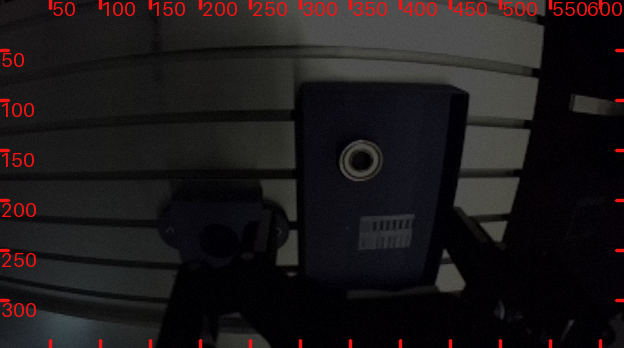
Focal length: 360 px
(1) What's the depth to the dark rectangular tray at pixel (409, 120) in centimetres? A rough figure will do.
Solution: 27 cm.
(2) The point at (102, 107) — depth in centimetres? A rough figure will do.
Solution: 26 cm.
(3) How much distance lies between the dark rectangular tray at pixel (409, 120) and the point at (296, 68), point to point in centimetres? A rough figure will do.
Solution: 10 cm.
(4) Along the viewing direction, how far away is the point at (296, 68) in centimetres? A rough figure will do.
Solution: 26 cm.
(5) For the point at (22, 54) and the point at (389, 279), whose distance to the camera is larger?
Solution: The point at (389, 279).
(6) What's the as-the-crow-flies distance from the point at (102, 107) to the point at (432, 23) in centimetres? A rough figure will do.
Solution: 28 cm.
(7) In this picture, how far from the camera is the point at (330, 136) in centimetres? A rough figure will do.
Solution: 28 cm.
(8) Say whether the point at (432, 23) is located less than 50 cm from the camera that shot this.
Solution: Yes.
